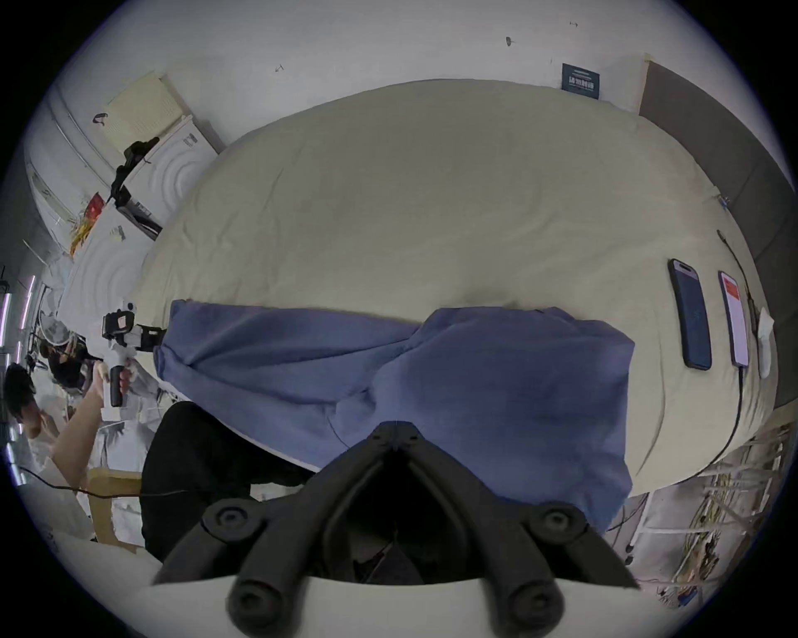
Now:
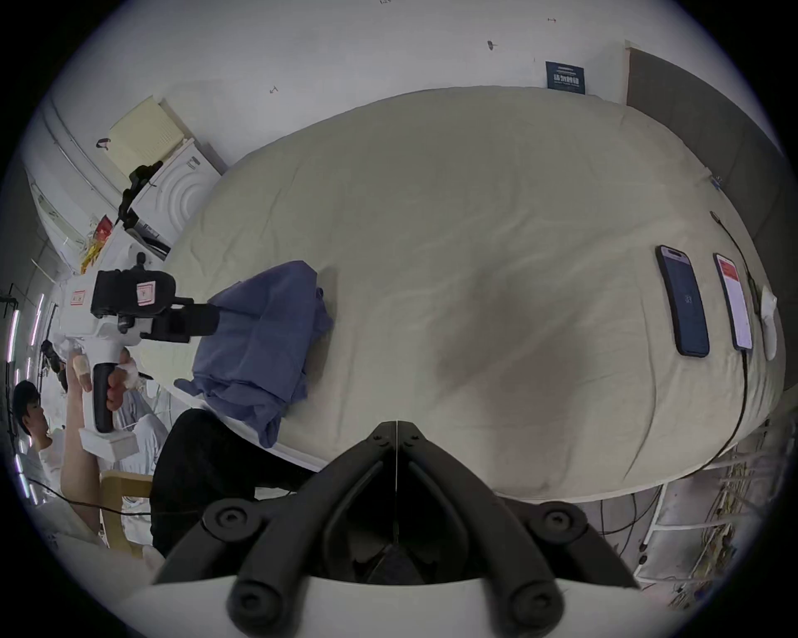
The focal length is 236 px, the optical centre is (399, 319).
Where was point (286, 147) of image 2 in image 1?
[288, 128]
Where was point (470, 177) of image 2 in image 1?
[484, 171]
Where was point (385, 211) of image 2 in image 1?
[395, 199]
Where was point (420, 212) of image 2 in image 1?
[432, 204]
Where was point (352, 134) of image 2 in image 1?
[359, 118]
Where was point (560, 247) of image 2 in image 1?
[574, 253]
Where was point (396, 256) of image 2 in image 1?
[407, 248]
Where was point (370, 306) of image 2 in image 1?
[378, 300]
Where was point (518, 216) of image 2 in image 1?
[534, 217]
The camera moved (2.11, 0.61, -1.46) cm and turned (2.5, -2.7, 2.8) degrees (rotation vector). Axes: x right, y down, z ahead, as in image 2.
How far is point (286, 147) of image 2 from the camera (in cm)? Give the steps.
Same point in image 1: (288, 128)
Lens distortion: too large to triangulate
Estimated depth ~ 69.1 cm
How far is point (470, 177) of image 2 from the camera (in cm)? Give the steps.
Same point in image 1: (484, 171)
Lens distortion: too large to triangulate
Estimated depth ~ 31.0 cm
